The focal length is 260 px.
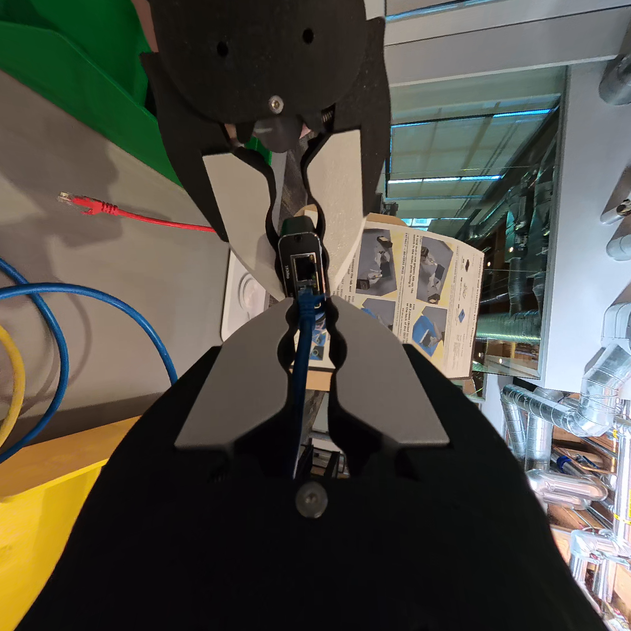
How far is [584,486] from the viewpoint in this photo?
2417 mm

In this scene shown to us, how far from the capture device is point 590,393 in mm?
2121

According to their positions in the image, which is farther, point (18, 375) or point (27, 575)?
point (27, 575)

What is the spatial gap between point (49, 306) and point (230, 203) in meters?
0.25

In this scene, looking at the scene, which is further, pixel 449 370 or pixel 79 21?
pixel 449 370

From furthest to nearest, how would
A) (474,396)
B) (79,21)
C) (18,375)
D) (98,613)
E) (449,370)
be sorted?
(474,396)
(449,370)
(79,21)
(18,375)
(98,613)

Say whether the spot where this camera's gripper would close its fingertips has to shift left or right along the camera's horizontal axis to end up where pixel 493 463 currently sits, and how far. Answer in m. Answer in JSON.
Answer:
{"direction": "right", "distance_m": 0.041}

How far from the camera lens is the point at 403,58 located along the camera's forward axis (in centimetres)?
264.8

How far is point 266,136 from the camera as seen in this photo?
13.2 centimetres

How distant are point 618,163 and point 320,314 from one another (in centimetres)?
360.5

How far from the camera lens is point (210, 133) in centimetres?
10.9

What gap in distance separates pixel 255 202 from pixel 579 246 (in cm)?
325.0

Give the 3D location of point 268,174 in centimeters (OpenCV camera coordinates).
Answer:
(-2.2, -6.5, 12.2)

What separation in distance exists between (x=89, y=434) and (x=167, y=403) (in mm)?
299

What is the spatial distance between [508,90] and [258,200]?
12.914ft

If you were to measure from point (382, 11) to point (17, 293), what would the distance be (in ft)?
11.95

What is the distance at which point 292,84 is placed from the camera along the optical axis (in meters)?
0.10

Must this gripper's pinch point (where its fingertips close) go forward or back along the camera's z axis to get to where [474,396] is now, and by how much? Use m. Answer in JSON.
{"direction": "forward", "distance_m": 3.633}

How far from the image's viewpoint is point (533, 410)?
2.60 metres

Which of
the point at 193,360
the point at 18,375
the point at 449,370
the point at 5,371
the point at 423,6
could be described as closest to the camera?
the point at 18,375

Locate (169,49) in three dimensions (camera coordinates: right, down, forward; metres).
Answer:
(-0.050, -0.091, 0.090)

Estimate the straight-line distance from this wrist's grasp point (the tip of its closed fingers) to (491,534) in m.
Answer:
0.11

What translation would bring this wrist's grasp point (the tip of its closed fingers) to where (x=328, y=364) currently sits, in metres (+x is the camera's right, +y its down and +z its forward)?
(0.025, 0.098, 0.345)

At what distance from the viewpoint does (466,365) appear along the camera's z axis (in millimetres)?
589

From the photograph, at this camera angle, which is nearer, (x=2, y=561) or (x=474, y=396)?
(x=2, y=561)

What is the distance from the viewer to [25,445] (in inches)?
9.68

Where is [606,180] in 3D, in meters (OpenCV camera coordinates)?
(2.518, -1.169, 2.288)
